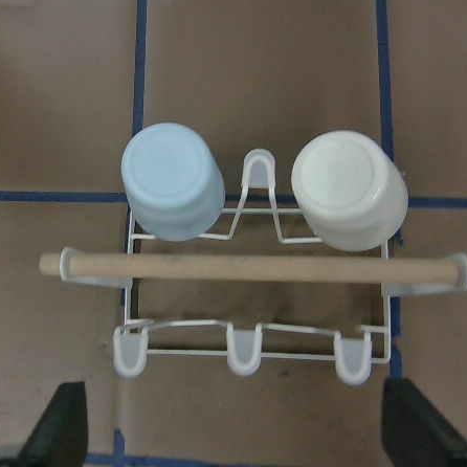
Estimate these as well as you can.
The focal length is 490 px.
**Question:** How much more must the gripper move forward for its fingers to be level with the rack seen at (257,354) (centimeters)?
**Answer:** 11.6 cm

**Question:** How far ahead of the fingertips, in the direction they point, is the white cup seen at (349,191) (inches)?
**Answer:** 5.6 in

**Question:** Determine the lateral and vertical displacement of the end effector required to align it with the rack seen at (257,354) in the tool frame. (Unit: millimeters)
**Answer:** 23 mm to the right / 35 mm down

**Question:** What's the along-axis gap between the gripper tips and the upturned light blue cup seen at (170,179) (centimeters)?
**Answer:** 15.1 cm

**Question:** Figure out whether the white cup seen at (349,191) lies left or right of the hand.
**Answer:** Right

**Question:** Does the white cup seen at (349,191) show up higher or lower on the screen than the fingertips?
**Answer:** Higher

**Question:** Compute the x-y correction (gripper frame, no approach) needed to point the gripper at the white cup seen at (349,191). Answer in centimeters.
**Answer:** 8.1 cm to the right / 5.7 cm up

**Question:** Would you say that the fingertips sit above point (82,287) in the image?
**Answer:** No

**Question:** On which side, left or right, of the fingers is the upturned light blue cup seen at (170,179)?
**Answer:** Left

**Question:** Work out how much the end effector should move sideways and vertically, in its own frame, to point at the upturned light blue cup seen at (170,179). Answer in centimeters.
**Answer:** 2.8 cm to the left / 6.4 cm up

